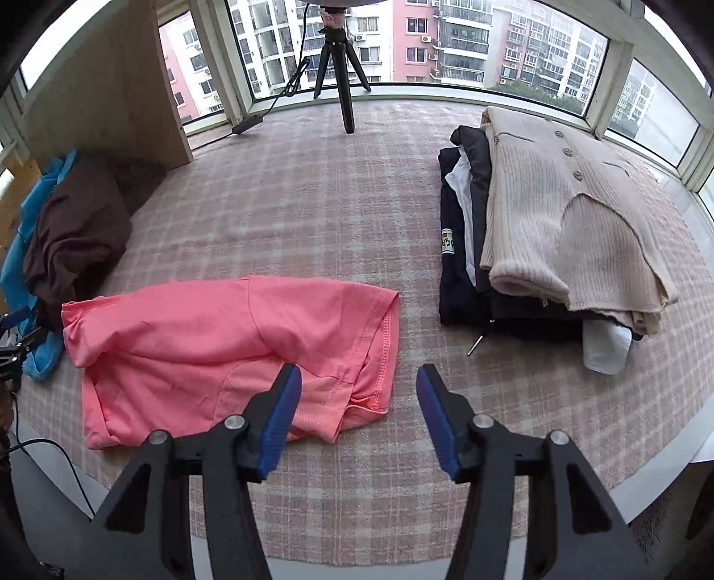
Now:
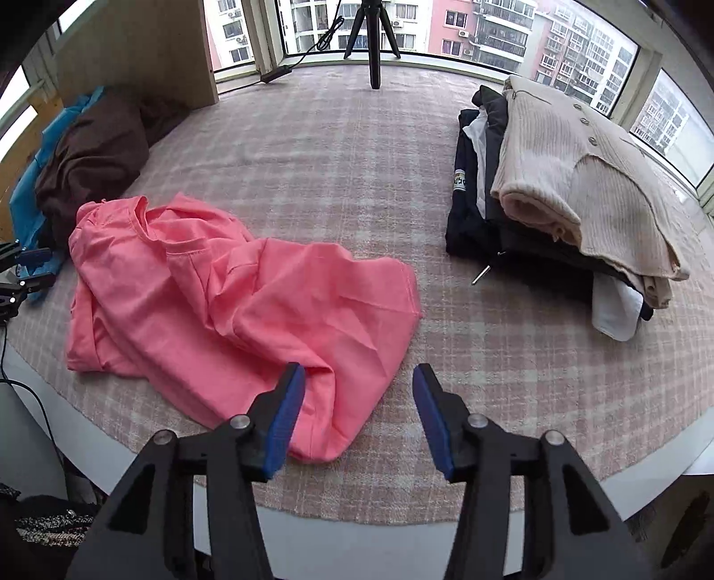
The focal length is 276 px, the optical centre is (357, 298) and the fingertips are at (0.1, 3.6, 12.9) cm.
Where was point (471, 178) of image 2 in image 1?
[458, 238]
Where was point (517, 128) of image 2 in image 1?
[503, 187]
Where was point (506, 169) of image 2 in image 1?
[495, 242]
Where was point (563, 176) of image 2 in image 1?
[552, 239]
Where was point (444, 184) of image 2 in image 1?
[432, 245]
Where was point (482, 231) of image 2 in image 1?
[473, 301]
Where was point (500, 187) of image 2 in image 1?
[490, 265]
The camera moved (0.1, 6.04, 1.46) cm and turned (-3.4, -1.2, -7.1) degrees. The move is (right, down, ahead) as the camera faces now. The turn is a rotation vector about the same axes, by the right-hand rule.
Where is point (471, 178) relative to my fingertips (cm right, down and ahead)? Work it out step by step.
In image 1: (458, 238)
Lens distortion: too large to triangulate
Estimated depth ≈ 25.3 cm
Right of the camera ≈ 11.9 cm
Down from the camera ≈ -12.6 cm
Offset = (right, down, depth) − fingertips = (11.9, -12.6, 25.3) − (0.1, 3.6, 12.9) = (11.8, -16.2, 12.4) cm
Is that point where the fingertips would close? no
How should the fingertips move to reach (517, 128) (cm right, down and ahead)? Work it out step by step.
In image 1: (503, 187)
Lens distortion: too large to triangulate
Estimated depth ≈ 19.6 cm
Right of the camera ≈ 15.5 cm
Down from the camera ≈ -16.4 cm
Offset = (right, down, depth) − fingertips = (15.5, -16.4, 19.6) − (0.1, 3.6, 12.9) = (15.4, -20.0, 6.7) cm
Is that point where the fingertips would close? no
